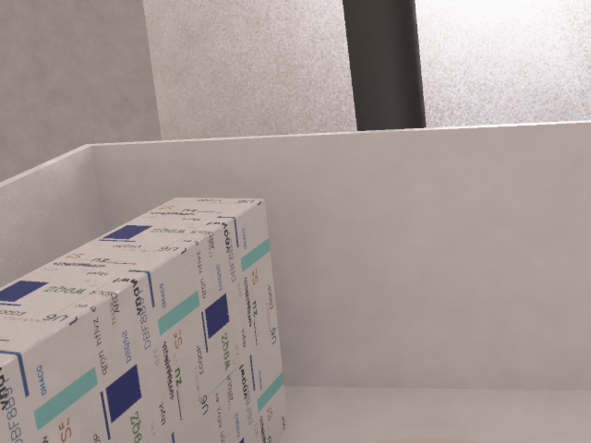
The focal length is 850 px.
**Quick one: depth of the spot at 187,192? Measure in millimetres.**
538mm, roughly.

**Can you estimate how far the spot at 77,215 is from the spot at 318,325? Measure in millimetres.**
Around 165mm.

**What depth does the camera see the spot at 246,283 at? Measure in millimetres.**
Looks like 454mm.

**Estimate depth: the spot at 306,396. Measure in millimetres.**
Looks like 547mm.

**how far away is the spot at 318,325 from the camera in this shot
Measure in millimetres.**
545mm, roughly.

